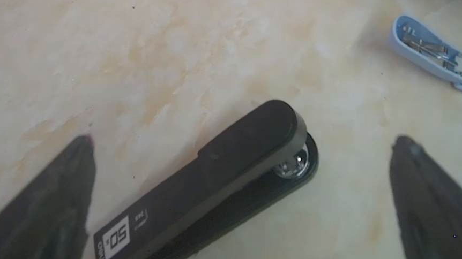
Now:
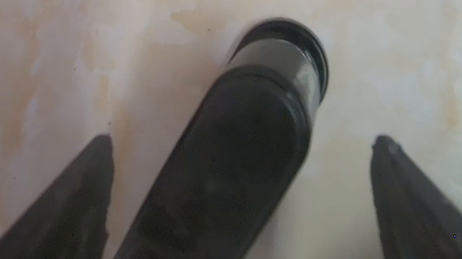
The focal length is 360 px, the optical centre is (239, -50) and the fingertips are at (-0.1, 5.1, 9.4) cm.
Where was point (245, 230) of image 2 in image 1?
[254, 155]
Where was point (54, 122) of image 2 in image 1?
[170, 121]
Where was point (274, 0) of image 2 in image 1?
[303, 120]
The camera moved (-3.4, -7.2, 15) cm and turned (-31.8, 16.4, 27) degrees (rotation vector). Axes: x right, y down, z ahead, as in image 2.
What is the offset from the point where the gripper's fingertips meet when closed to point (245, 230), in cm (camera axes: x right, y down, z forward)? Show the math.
In image 1: (254, 155)
Lens distortion: small
Without the rotation = (254, 155) rotated by (31.8, -16.4, -27) degrees = (192, -60)
Shift in y = -60 − 230 = -290 px
Pixels from centre = -60 − (-50) = -10 px
Depth = (focal length × move down − pixels from centre × move ahead) / shift = (360 × (-7.2) − (-10) × 15) / (-290) = (-2592 − (-150)) / (-290) = -2442 / (-290) = 8.4 cm
Right of the camera ≈ 0.2 cm
Down from the camera ≈ 6.1 cm
From the fingertips = (right, down, depth) − fingertips = (0.2, 6.1, 8.4) − (-0.1, 5.1, 9.4) = (0.3, 1.0, -1.0) cm
Is that point where the fingertips would close? yes
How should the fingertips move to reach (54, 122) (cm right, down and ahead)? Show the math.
In image 1: (170, 121)
Lens distortion: small
Without the rotation = (170, 121) rotated by (31.8, -16.4, -27) degrees = (109, -45)
Shift in y = -45 − 122 = -167 px
Pixels from centre = -45 − (-50) = 5 px
Depth = (focal length × move down − pixels from centre × move ahead) / shift = (360 × (-7.2) − 5 × 15) / (-167) = (-2592 − 75) / (-167) = -2667 / (-167) = 16.0 cm
Right of the camera ≈ -8.2 cm
Down from the camera ≈ 7.1 cm
From the fingertips = (right, down, depth) − fingertips = (-8.2, 7.1, 16.0) − (-0.1, 5.1, 9.4) = (-8.1, 2.0, 6.6) cm
Is that point where the fingertips would close? no
